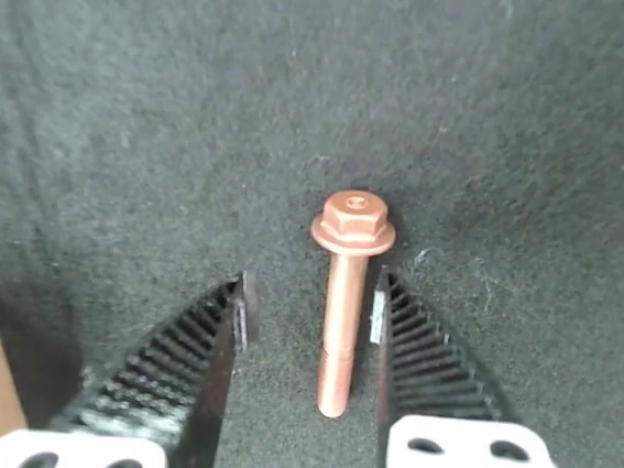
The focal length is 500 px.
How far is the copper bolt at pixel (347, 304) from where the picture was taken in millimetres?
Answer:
126
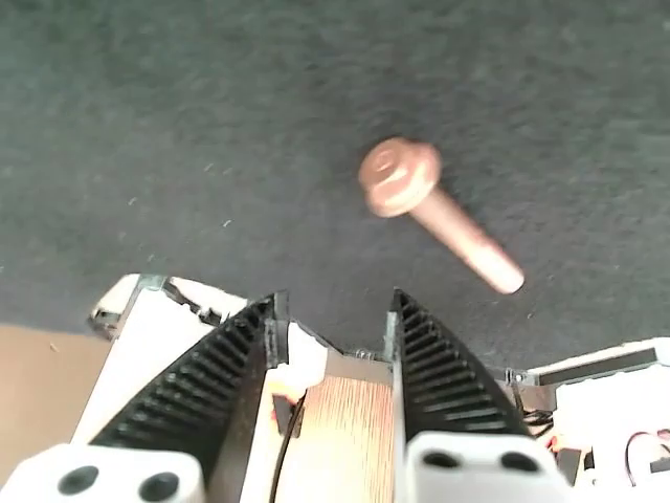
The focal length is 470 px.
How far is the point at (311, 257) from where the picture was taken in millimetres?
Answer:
160
